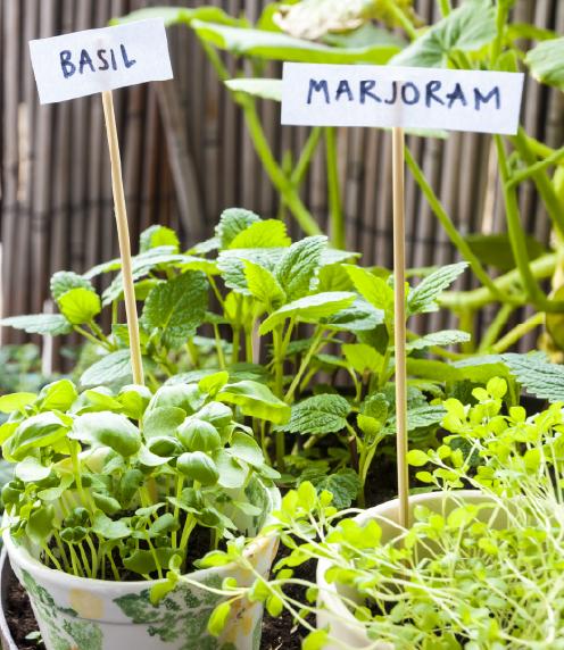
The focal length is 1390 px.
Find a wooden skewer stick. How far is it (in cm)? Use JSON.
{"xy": [399, 325], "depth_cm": 45.0}
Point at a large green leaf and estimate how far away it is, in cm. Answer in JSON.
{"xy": [288, 46], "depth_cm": 74.6}
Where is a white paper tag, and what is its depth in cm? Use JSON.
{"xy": [400, 98], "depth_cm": 44.7}
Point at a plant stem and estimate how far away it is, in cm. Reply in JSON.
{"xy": [516, 231], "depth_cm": 68.4}
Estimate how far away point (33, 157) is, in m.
1.01
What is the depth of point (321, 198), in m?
1.00
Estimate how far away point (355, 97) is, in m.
0.45
